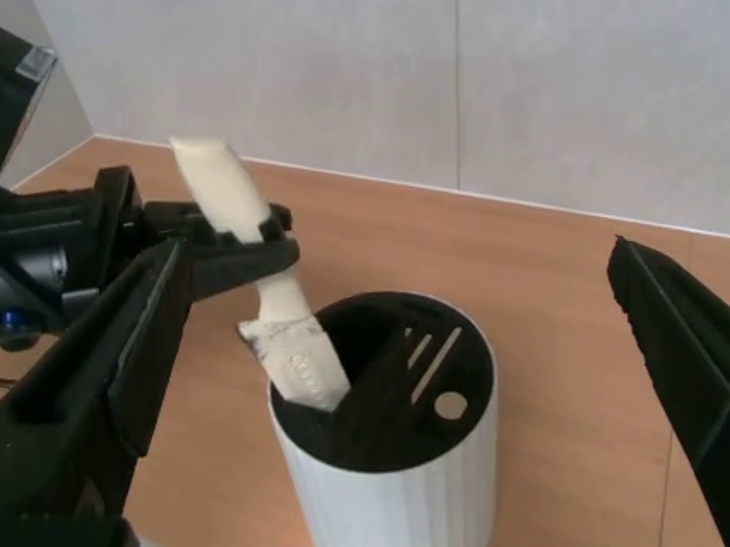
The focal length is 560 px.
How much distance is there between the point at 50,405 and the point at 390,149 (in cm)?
79.0

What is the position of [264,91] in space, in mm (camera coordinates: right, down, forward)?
(-161, -290, 883)

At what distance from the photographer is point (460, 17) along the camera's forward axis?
2.154 feet

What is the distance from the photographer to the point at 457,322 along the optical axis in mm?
376

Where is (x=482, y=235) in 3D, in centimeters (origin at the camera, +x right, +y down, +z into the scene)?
(16.5, -5.3, 78.3)

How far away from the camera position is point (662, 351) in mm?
107

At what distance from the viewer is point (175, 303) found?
11.3 cm

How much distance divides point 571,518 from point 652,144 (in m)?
0.43

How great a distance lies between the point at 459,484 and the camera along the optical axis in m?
0.35

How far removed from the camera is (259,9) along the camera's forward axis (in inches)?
30.88

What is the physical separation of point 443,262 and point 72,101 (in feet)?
2.58

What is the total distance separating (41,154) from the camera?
1.02m

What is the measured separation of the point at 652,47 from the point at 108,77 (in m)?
0.90

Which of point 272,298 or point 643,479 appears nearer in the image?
point 272,298

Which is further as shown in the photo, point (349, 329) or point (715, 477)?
point (349, 329)

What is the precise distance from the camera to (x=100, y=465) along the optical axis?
3.21 inches

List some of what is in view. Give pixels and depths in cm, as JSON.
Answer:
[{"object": "holder", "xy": [392, 458], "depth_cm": 33.1}, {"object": "utensil", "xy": [281, 332], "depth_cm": 33.3}]

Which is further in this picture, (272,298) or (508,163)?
(508,163)
